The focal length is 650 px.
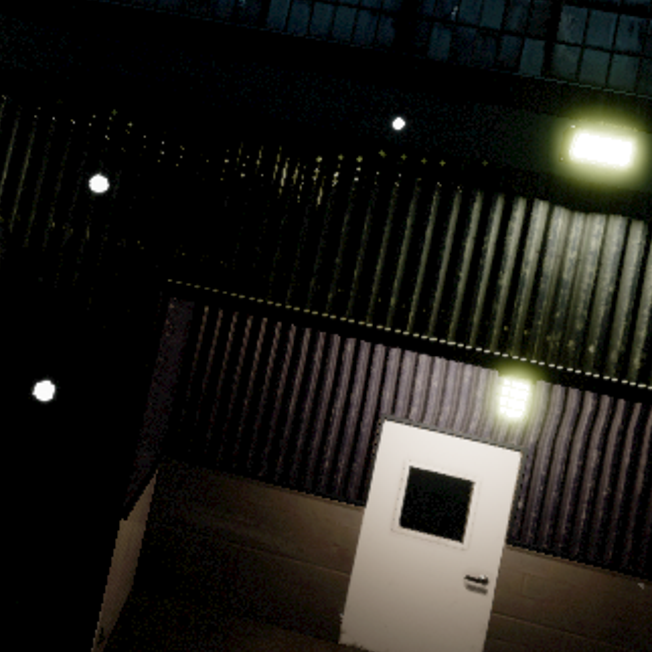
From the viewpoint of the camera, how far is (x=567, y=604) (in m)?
7.88

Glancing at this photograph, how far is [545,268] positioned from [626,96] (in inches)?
60.7

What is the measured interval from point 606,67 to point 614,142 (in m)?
0.79

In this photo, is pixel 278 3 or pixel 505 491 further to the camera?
pixel 505 491

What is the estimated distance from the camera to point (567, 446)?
7790mm

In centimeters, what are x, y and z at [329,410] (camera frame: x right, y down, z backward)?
(-3, 90, -754)

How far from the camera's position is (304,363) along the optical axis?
24.6 ft

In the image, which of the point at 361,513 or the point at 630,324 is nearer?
the point at 630,324

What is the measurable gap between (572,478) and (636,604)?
141cm

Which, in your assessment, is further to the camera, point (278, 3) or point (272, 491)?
point (272, 491)

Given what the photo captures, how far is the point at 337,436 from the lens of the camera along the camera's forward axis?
7564 mm

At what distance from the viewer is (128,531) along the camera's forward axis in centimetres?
608

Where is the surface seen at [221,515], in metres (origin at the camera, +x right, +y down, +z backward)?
(-1.22, 2.08, -7.50)

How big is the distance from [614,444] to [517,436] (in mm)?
998

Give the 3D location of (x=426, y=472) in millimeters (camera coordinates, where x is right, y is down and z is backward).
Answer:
(1017, 1555, -7725)

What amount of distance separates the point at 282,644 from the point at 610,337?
4.53 meters

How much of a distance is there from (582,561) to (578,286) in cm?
357

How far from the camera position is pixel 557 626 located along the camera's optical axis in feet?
25.9

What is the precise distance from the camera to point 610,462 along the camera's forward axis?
25.7 feet

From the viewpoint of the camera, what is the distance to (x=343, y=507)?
7616mm

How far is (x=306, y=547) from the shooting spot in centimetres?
761
